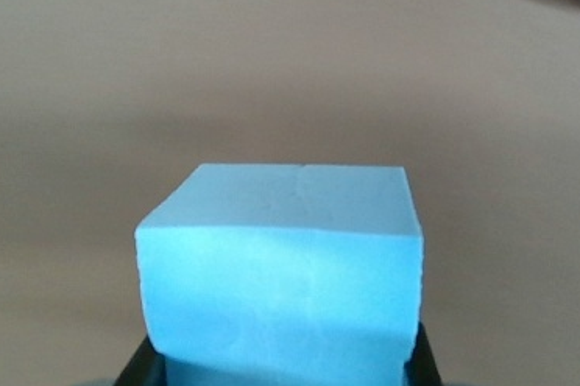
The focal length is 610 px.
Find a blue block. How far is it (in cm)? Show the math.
Position in the image: (282, 270)
Opposite edges: (147, 322), (417, 322)
Apparent size = 417 - 147 = 270 px
Physical size ≈ 6.0 cm
Distance from the camera = focal length · physical size / apparent size = 610 · 6.0 / 270 = 13.6 cm
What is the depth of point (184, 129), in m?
0.257
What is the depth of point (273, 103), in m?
0.258
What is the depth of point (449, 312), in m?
0.290
